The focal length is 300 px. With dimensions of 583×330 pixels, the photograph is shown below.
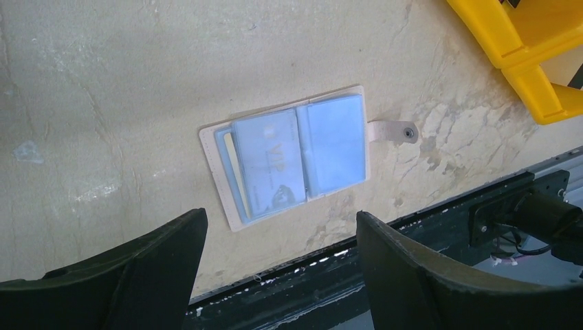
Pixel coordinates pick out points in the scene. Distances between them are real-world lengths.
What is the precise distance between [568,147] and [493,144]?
7.01 inches

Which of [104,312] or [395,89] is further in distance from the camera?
[395,89]

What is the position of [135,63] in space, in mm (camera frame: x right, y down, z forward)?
(-117, -76, 213)

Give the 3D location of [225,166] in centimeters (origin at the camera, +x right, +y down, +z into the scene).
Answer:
(-6.2, -0.1, 26.0)

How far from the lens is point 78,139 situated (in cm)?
21.6

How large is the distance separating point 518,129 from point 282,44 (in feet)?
1.161

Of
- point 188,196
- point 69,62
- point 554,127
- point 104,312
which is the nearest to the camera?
point 104,312

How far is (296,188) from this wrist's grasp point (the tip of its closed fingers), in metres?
0.142

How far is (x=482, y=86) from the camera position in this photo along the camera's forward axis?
13.67 inches

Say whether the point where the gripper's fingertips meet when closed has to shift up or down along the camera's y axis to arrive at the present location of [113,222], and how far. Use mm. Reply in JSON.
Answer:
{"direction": "down", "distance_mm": 22}

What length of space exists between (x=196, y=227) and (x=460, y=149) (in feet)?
1.146

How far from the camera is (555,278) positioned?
1.828ft

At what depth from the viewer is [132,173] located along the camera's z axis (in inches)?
9.35

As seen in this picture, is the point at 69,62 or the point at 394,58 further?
the point at 394,58

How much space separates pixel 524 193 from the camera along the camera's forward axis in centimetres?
42.5

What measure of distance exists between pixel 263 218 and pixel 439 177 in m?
0.232

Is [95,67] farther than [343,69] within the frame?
No

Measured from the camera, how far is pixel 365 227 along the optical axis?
128 mm

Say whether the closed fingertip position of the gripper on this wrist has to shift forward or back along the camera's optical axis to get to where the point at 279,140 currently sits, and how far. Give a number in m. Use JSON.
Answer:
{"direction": "forward", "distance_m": 0.117}

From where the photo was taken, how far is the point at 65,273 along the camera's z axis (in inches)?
2.82

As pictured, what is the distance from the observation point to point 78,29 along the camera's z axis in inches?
7.66

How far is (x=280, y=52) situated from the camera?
0.815 feet

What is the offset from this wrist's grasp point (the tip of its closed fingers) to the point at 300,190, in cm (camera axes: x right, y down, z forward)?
(1.2, -0.1, 14.4)

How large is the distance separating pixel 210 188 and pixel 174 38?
0.125 m

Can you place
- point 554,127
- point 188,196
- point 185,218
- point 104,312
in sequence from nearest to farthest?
point 104,312 → point 185,218 → point 188,196 → point 554,127

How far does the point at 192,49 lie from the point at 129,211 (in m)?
0.143

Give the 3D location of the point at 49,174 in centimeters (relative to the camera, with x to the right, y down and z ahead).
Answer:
(-18.3, 0.5, 21.6)
